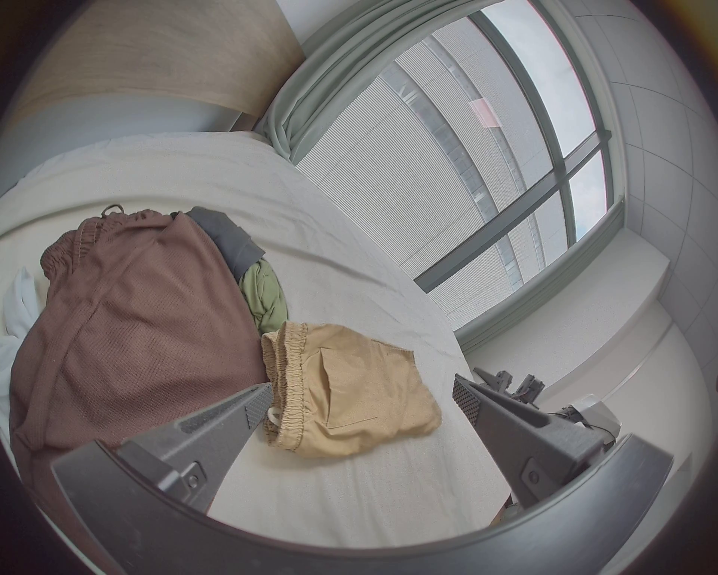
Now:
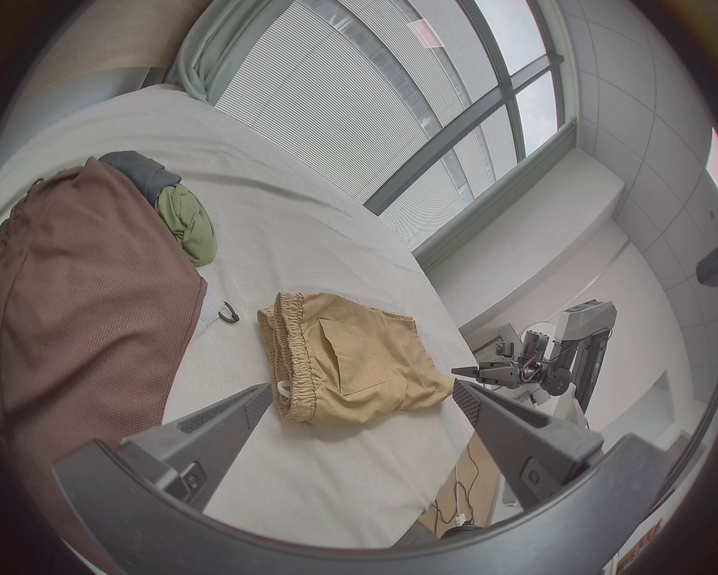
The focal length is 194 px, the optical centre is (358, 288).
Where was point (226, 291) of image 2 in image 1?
hidden
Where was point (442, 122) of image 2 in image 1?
[498, 207]
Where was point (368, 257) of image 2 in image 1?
[415, 344]
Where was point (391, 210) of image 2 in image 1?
[440, 289]
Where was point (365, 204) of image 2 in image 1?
[415, 280]
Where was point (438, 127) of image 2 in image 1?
[494, 211]
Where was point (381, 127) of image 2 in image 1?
[441, 209]
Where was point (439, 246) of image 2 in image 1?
[482, 329]
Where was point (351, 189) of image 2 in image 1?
[405, 264]
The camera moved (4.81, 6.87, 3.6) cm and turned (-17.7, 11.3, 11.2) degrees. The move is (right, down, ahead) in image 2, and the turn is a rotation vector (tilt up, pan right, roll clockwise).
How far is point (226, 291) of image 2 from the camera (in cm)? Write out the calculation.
Match in image 1: hidden, so can't triangulate
Depth by eye ≈ 23.7 cm
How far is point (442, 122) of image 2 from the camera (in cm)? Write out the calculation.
Match in image 1: (498, 207)
Lens distortion: too large to triangulate
Depth by eye ≈ 114.0 cm
